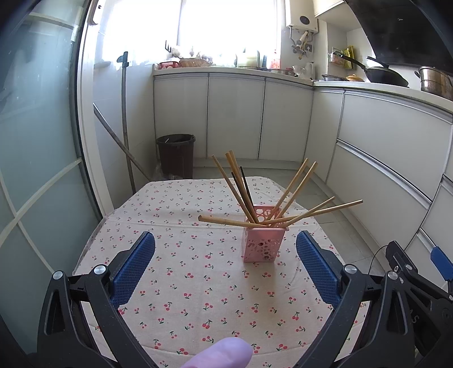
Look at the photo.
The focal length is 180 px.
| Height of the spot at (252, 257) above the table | 0.015 m |
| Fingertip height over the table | 0.209 m |
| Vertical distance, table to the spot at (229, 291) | 0.000 m |
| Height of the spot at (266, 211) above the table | 0.084 m |
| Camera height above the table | 0.303 m |
